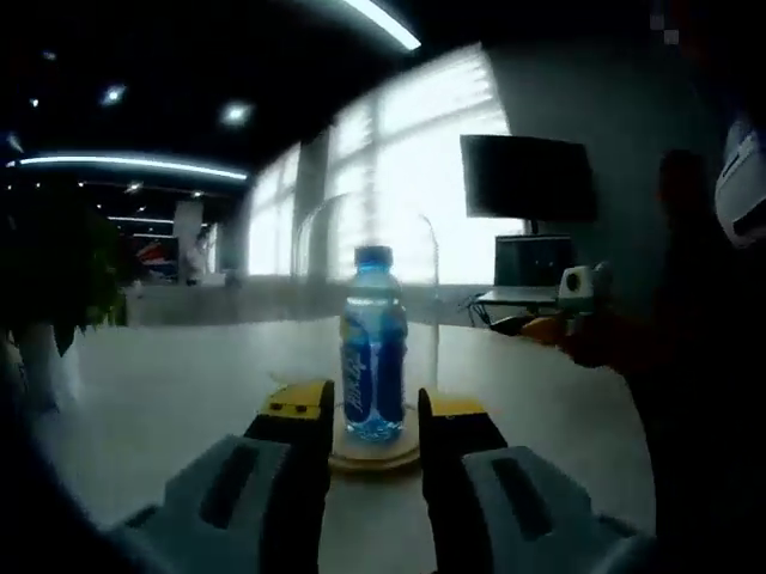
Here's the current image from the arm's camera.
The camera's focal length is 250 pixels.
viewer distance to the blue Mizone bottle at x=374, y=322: 9.1 in
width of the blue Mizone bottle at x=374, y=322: 2.5 in
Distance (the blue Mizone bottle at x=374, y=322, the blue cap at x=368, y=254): 2.6 in
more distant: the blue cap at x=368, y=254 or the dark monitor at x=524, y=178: the dark monitor
